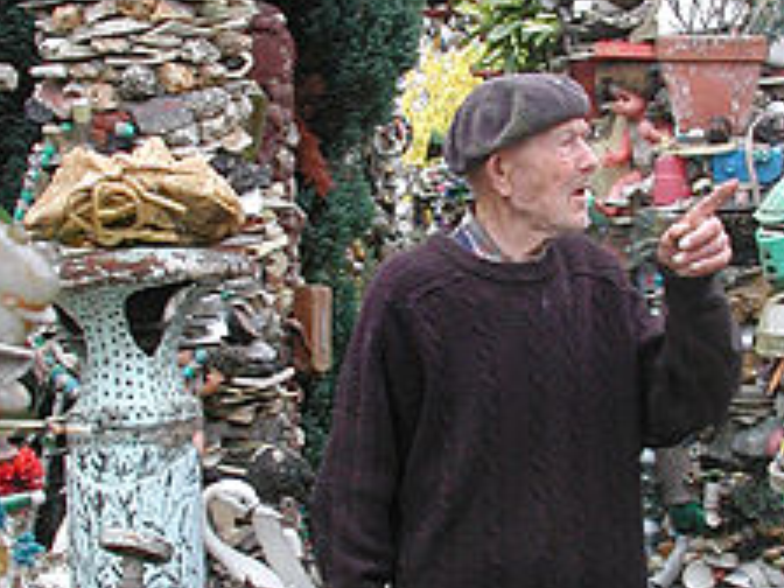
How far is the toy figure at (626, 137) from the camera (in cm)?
735.9
